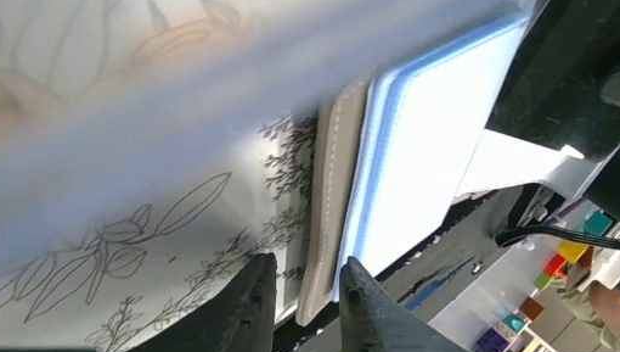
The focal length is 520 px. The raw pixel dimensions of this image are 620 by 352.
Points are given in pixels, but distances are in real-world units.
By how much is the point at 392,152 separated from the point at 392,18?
3.5 cm

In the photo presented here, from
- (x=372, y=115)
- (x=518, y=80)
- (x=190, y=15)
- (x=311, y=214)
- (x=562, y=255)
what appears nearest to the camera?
(x=190, y=15)

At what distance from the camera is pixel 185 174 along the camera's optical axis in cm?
10.8

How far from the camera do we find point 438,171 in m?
0.172

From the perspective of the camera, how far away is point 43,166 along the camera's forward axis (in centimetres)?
8.4

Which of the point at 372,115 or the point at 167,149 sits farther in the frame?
the point at 372,115

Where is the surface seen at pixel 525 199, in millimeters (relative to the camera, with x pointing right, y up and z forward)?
(135, -15, 326)

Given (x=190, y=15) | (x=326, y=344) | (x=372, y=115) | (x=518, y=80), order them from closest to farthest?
1. (x=190, y=15)
2. (x=372, y=115)
3. (x=518, y=80)
4. (x=326, y=344)

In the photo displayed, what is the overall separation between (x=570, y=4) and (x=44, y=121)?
152 millimetres

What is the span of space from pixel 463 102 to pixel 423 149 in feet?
0.059

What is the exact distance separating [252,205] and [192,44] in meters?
0.051

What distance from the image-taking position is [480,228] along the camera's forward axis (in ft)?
1.011

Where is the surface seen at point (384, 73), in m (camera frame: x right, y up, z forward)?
(0.018, 0.024, 0.125)

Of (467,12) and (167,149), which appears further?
(467,12)

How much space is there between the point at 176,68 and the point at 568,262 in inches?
29.95

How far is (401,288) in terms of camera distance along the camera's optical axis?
0.275m

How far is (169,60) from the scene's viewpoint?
3.50 inches

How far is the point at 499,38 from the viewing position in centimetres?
14.7

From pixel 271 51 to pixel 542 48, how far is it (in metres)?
0.107

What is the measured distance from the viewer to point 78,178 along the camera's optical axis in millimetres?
90

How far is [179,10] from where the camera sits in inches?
3.33

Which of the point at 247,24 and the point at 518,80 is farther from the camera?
the point at 518,80

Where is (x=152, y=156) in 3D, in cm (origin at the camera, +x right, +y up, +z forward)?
(-3.0, 0.4, 9.9)
